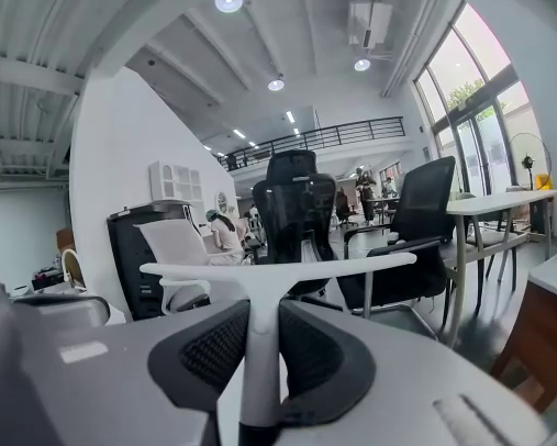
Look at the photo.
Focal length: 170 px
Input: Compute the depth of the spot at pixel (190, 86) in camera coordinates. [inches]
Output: Roughly 156 inches from the viewpoint.
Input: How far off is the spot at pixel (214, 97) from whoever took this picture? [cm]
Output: 459 centimetres or so.
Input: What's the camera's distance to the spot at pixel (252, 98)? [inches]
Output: Approximately 194 inches.
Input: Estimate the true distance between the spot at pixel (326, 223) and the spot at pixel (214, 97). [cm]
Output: About 614 centimetres.
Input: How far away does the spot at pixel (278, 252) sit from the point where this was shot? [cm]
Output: About 99 centimetres from the camera.
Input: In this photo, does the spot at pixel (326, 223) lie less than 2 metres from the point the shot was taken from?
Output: Yes.
